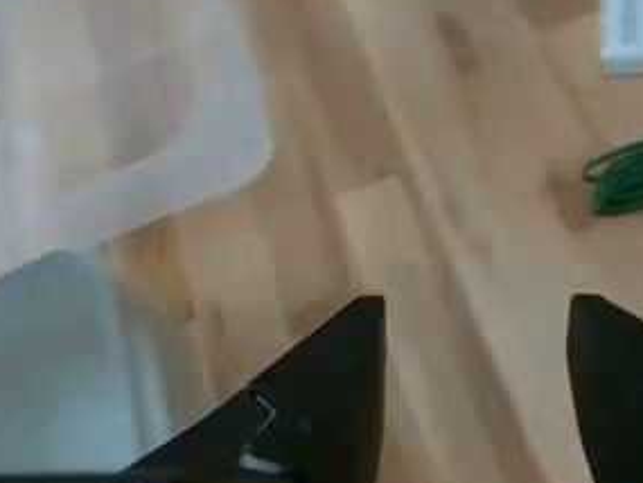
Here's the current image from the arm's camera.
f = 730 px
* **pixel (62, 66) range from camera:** 498mm
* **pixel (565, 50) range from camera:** 372mm
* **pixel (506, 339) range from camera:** 327mm
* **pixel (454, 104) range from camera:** 383mm
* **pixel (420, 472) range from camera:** 318mm
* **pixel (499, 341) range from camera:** 327mm
